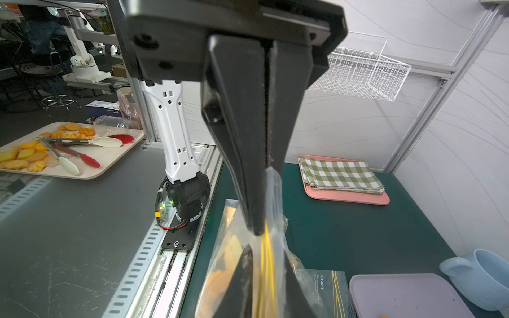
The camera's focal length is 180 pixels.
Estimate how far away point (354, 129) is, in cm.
72.1
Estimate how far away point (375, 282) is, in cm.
43.8
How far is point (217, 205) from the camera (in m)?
0.544
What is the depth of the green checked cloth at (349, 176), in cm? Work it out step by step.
Physical span ≈ 32.7 cm
Edges: (301, 172), (378, 179)
Span in the image = √((378 − 301)² + (179 − 172)²) = 77 px
Distance = focal length × physical span / span in the image = 180 × 32.7 / 77 = 76.4 cm
